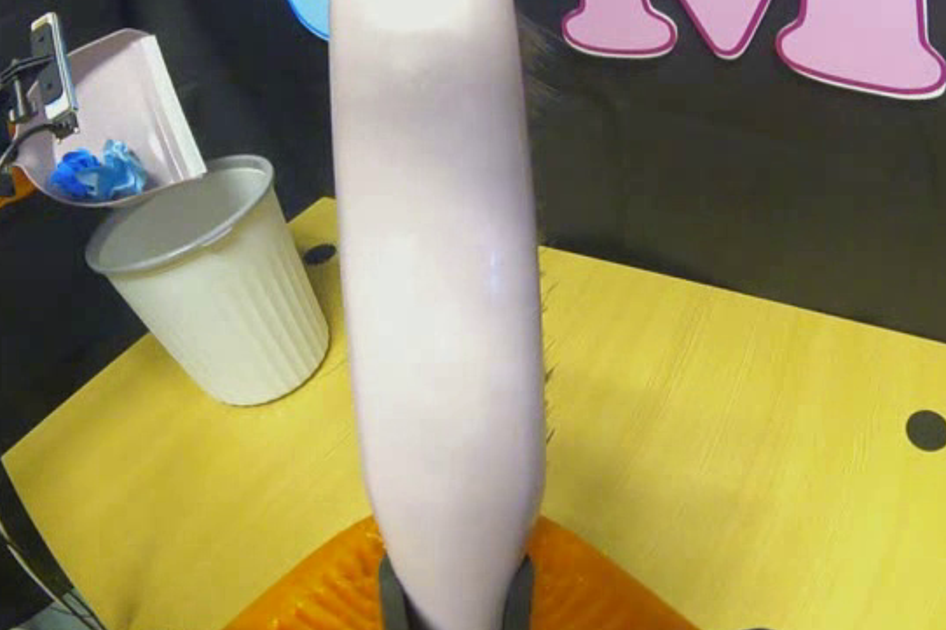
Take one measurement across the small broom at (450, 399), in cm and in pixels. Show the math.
Physical size: about 3.5 cm
Edge pixels: (355, 407), (543, 392)
Apparent size = sqrt((543 - 355)^2 + (407 - 392)^2) = 189 px
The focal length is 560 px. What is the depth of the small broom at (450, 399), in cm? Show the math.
Depth = focal length * physical size / apparent size = 560 * 3.5 / 189 = 10.4 cm
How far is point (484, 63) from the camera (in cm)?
9.7
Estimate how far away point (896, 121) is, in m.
0.334
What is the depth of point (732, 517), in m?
0.353
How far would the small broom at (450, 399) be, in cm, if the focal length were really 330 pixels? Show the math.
Depth = focal length * physical size / apparent size = 330 * 3.5 / 189 = 6.1 cm
